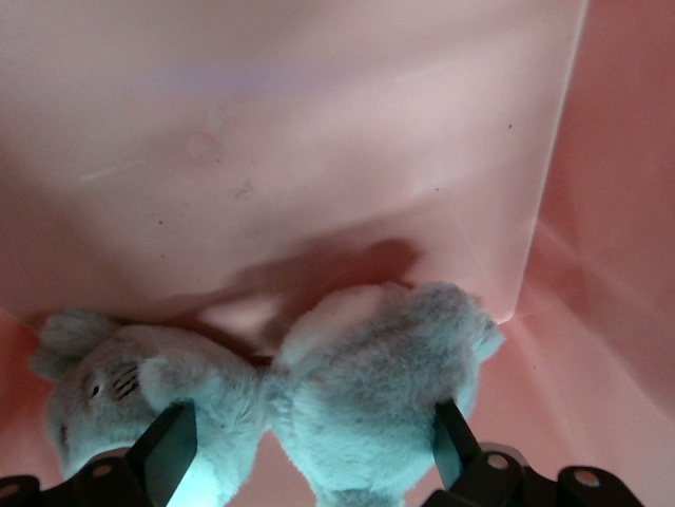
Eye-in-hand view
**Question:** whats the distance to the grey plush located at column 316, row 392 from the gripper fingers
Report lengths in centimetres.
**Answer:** 3.3 cm.

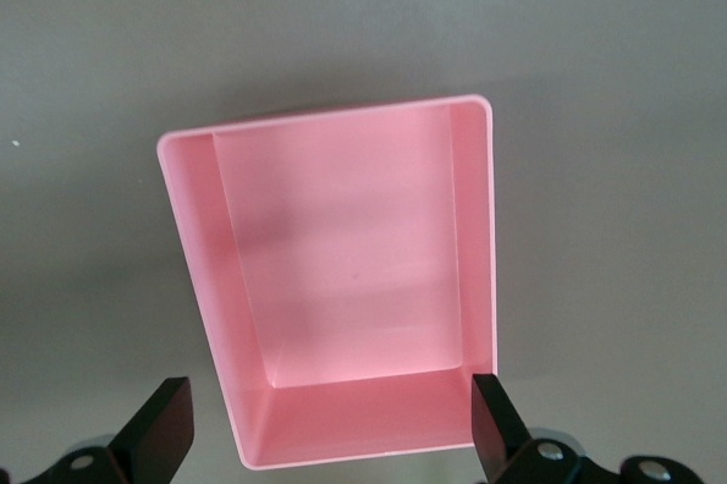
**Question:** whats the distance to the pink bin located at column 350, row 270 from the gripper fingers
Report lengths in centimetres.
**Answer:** 31.7 cm.

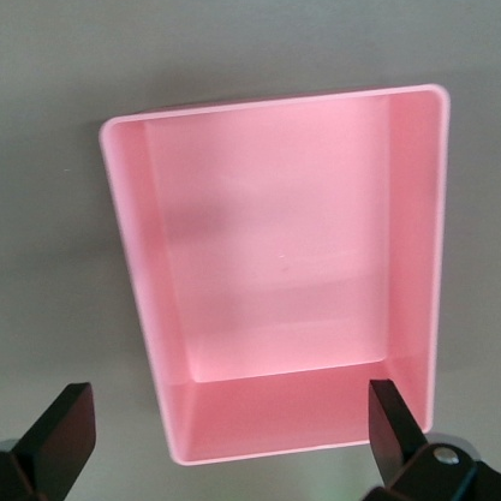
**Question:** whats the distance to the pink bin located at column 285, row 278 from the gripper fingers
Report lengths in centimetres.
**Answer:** 31.1 cm.

